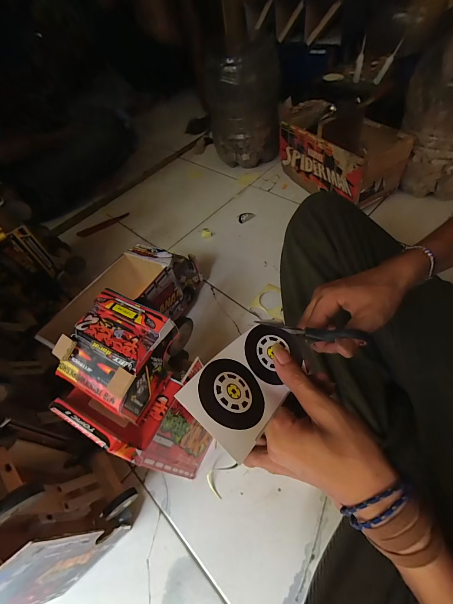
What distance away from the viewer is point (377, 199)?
80.2 centimetres

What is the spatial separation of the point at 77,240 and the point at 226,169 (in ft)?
1.908

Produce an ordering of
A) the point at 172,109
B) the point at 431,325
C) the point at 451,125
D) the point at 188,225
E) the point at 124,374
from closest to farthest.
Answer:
the point at 124,374, the point at 431,325, the point at 451,125, the point at 188,225, the point at 172,109

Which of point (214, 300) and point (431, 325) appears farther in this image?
point (214, 300)

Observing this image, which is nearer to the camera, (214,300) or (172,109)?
(214,300)

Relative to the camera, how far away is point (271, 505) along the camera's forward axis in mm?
465

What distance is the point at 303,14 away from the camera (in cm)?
98.0

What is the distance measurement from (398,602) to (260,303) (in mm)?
523

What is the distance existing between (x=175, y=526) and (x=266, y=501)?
155 millimetres

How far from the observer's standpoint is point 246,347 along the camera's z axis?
26.3 cm

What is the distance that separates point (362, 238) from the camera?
464 millimetres

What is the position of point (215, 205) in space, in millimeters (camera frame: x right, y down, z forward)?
(-36, -315, 918)

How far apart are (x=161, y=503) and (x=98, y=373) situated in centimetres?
33.9

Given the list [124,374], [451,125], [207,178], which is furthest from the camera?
[207,178]

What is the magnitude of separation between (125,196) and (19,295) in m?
0.536

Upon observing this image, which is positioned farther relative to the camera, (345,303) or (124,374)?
(345,303)

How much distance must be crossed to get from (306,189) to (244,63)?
1.233 feet

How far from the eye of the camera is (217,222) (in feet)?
2.879

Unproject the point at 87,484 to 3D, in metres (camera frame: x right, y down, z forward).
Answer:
(-0.212, 0.279, 0.431)

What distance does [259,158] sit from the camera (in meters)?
0.993

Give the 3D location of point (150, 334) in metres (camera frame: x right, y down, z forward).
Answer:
(-0.079, 0.034, 0.293)

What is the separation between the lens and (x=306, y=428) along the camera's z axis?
0.726ft

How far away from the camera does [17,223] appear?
1.941ft
